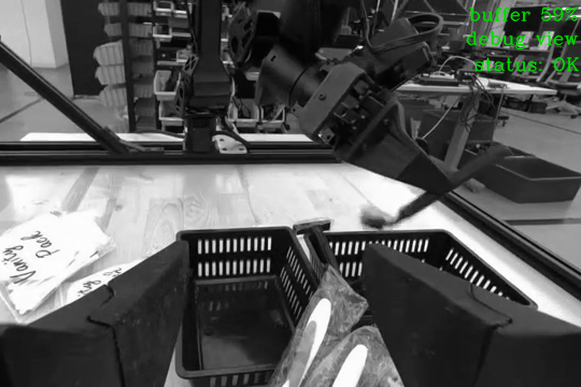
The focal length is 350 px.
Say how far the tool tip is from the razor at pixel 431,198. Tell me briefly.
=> The razor at pixel 431,198 is located 21 centimeters from the end effector's fingertips.
